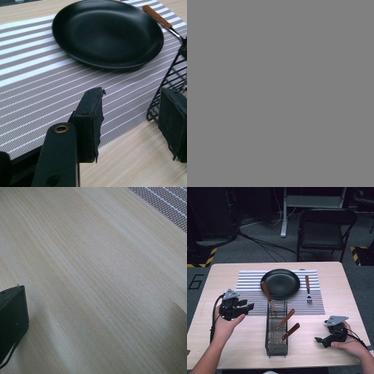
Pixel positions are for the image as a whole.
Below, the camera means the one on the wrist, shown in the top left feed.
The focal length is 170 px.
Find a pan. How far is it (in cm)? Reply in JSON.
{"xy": [107, 32], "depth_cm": 34.2}
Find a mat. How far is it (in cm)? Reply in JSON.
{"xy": [15, 74], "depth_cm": 26.3}
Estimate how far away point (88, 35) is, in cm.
32.9
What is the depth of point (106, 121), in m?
0.240
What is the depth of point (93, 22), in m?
0.351
